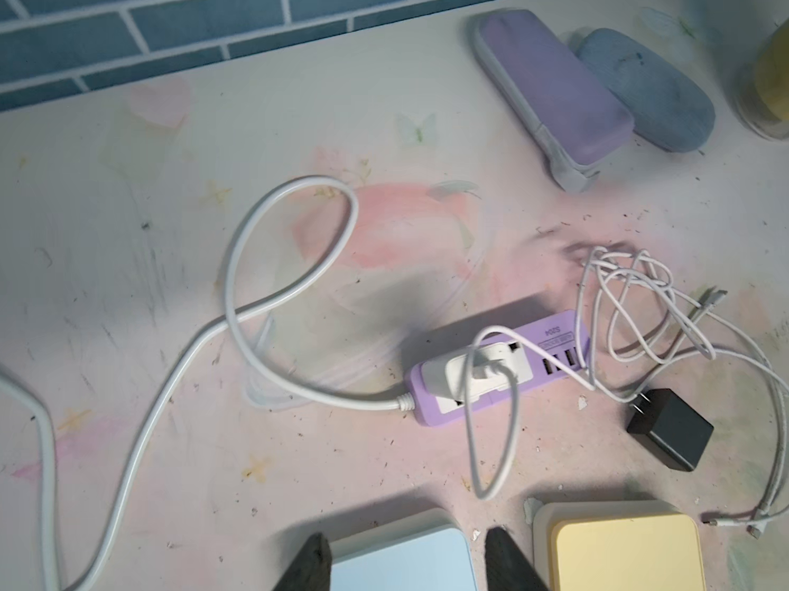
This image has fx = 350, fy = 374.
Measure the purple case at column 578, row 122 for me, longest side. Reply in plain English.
A ruler laid along the purple case at column 578, row 122 would read about 6.7 inches.
